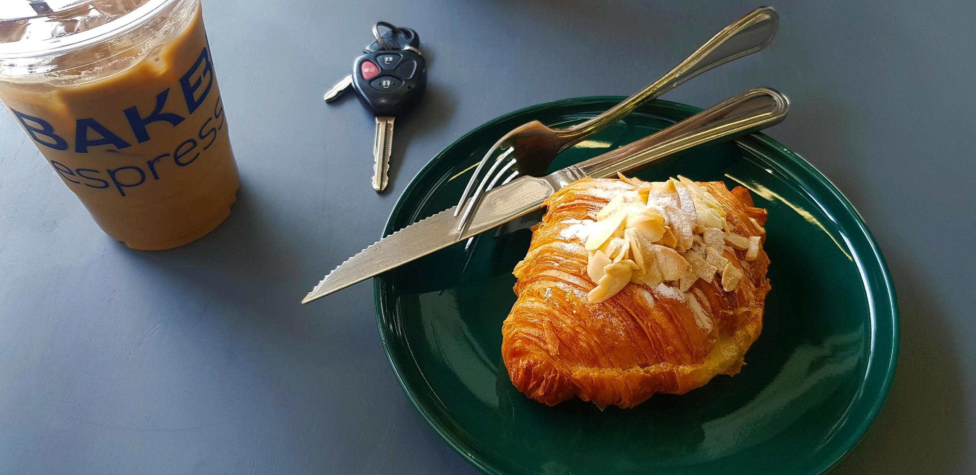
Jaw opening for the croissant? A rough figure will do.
104 millimeters
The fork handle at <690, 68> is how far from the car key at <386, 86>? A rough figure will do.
142 millimeters
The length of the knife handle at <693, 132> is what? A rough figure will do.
104 millimeters
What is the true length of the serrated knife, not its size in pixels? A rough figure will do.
213 millimeters
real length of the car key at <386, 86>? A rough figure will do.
77 millimeters
